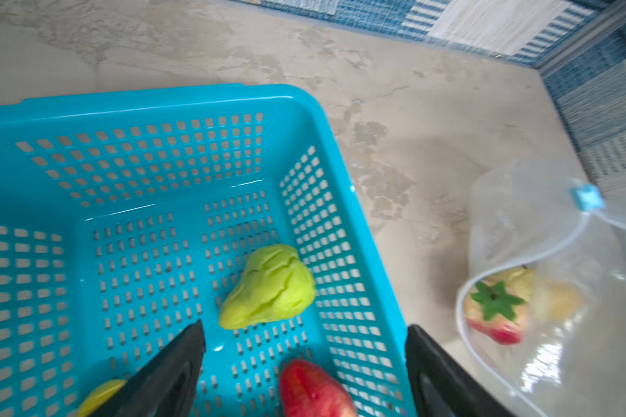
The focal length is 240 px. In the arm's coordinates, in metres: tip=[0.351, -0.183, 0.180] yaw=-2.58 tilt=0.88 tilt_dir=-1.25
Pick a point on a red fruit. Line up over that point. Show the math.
Red fruit: at (316, 390)
Where the gripper would land: (263, 322)
Offset right in the picture ≈ 0.047 m
Offset up in the picture ≈ -0.051 m
Picture right, in the arm's axes = (cos(yaw), sin(yaw)) = (cos(-2.58), sin(-2.58)) = (-0.846, -0.533)
Picture up, in the arm's axes = (-sin(yaw), cos(yaw)) = (0.533, -0.846)
Move = offset right × picture right + offset up × picture up = 0.047 × (-0.846, -0.533) + (-0.051) × (0.533, -0.846) = (-0.067, 0.018) m
Target = tip + move = (0.351, -0.183) + (-0.067, 0.018) = (0.284, -0.165) m
Length of the move = √((-0.067)² + 0.018²) = 0.069 m
Lined up to begin with (within 0.02 m)? 0.069 ≥ 0.02, so no
